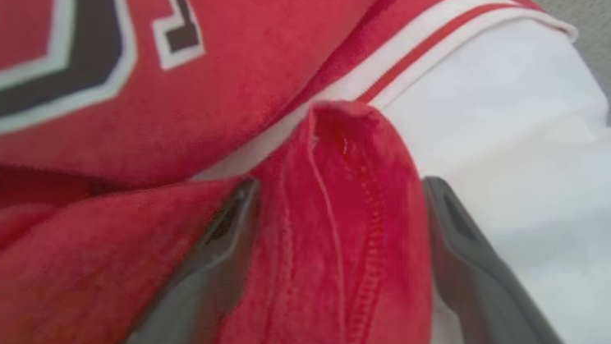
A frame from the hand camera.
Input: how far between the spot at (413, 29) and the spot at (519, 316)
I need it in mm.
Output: 98 millimeters
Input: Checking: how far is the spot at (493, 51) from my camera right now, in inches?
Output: 4.7 inches
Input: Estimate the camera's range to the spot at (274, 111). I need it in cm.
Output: 11.8 centimeters
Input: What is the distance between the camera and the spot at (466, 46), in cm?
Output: 12.2 centimeters
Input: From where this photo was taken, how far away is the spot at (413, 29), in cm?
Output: 13.0 centimeters
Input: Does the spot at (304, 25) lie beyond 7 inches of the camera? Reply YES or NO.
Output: NO
